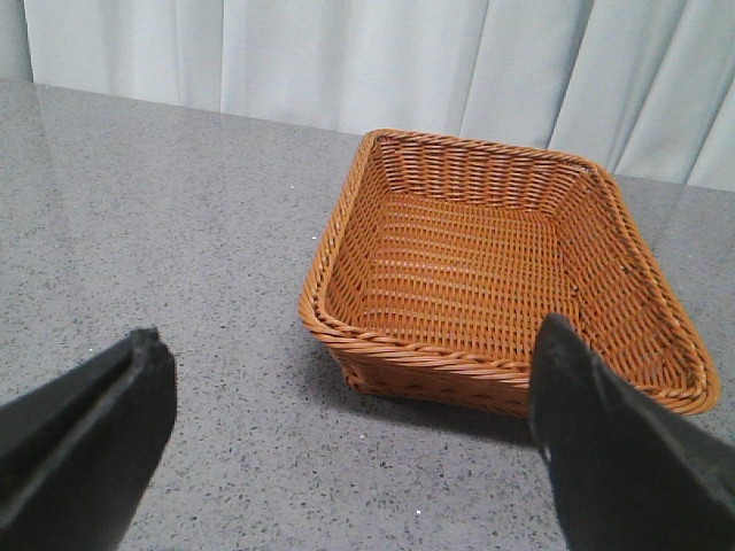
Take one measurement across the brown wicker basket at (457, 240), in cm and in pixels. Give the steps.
Physical size ≈ 24.3 cm
Edges: (317, 251), (680, 304)
Size in the image = √((680 − 317)² + (304 − 251)²) = 367 px
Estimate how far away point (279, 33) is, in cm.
69.0
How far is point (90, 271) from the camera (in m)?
0.436
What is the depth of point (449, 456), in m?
0.330
